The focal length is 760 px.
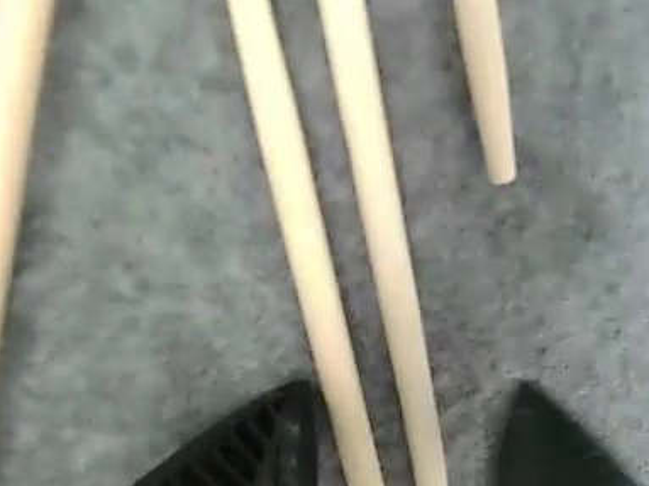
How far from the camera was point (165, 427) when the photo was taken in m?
0.112

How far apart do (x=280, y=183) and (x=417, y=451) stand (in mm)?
52

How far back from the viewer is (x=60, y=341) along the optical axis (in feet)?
0.338

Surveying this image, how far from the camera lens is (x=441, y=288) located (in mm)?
125

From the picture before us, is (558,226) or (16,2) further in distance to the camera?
(558,226)

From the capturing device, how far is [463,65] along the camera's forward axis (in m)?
0.116

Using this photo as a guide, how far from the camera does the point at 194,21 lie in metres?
0.100

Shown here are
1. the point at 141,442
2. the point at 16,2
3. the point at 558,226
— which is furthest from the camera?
the point at 558,226

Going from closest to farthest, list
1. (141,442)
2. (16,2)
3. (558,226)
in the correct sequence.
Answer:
1. (16,2)
2. (141,442)
3. (558,226)

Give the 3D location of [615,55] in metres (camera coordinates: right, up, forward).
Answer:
(0.049, 0.032, 0.127)

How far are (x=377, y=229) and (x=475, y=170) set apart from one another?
0.021m

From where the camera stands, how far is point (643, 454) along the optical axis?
0.515 feet

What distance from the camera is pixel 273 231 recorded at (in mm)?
111

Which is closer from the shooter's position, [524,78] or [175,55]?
[175,55]

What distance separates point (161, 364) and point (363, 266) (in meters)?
0.033

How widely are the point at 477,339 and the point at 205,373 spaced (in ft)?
0.156

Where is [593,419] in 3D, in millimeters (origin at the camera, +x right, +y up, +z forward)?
(54, -35, 148)

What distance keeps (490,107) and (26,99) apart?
64 millimetres

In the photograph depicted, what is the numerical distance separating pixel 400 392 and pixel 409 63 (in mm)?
52

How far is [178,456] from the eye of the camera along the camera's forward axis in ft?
0.339

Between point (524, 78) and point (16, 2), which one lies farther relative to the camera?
point (524, 78)

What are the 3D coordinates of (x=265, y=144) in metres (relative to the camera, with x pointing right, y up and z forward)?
(-0.008, 0.013, 0.105)

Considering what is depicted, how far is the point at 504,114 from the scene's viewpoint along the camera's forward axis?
11.7cm
